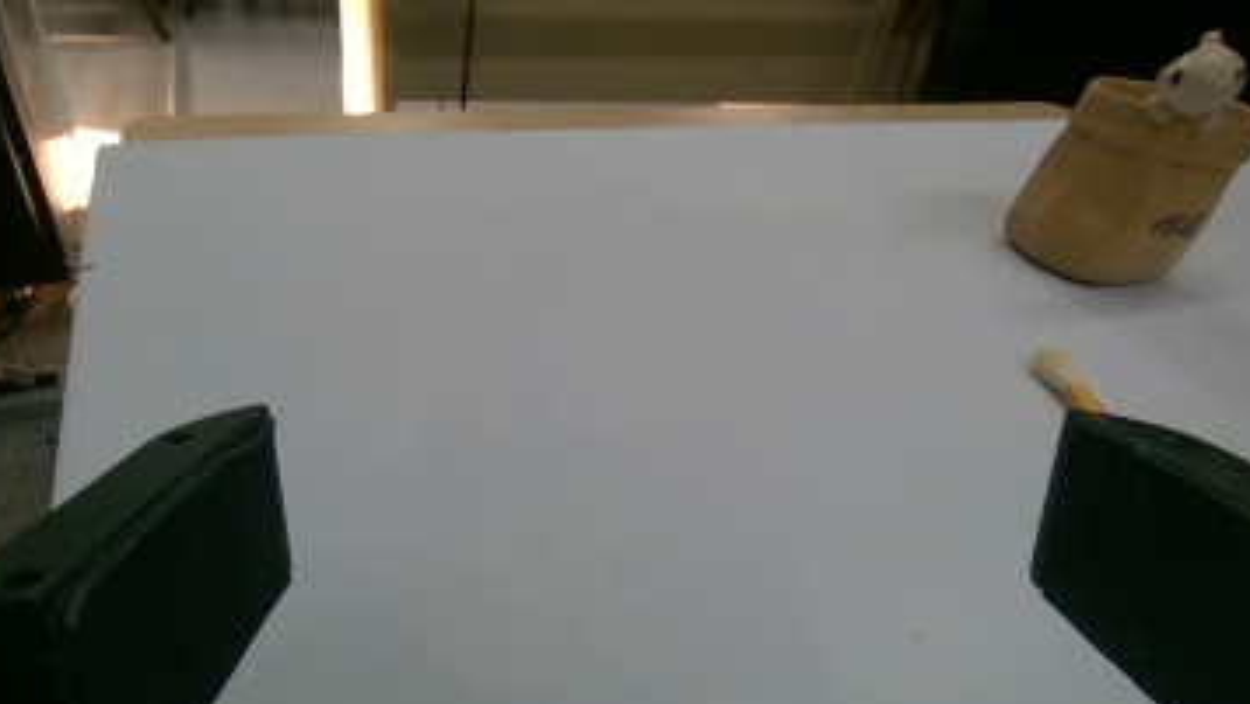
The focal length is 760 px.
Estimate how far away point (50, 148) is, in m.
1.40
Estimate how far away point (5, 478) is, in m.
1.07
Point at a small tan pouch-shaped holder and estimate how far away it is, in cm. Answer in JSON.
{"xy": [1118, 197], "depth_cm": 33.2}
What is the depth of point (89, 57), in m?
2.59
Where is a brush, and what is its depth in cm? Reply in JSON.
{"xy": [1052, 366], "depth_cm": 27.9}
